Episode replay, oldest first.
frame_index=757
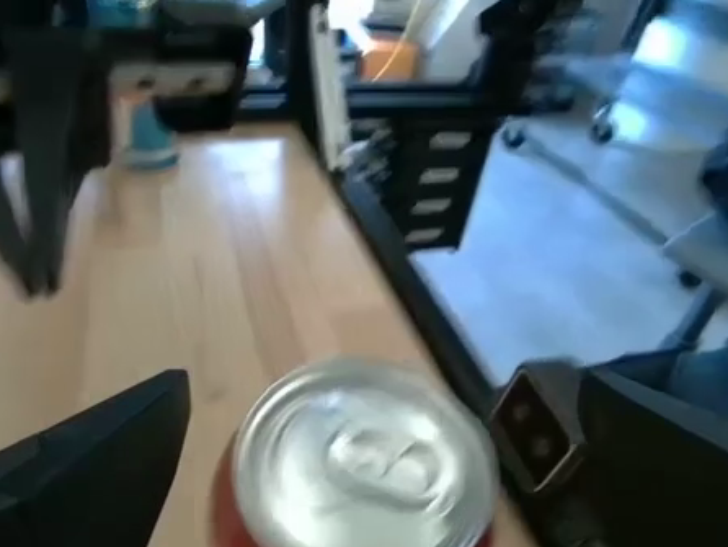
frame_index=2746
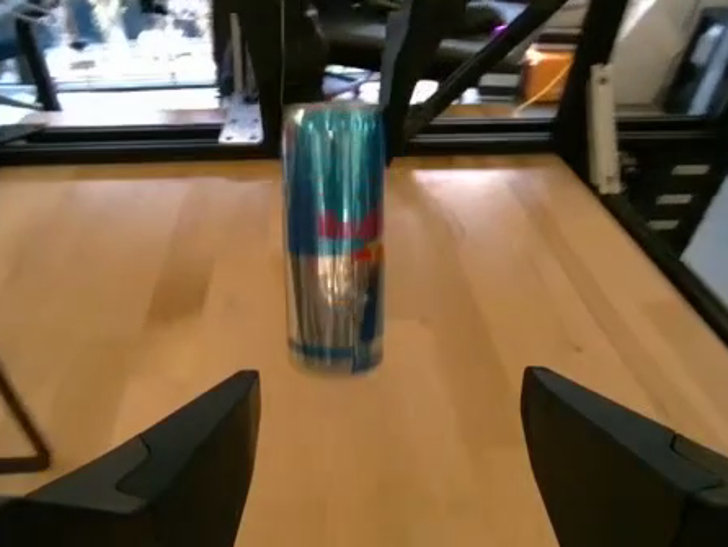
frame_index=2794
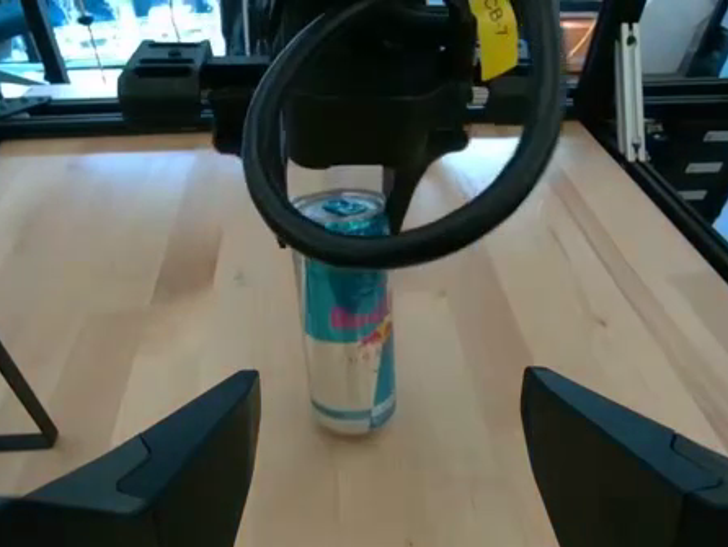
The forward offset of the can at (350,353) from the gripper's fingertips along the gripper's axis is 15.6 centimetres.
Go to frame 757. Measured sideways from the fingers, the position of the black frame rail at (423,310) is 4.9 centimetres right.
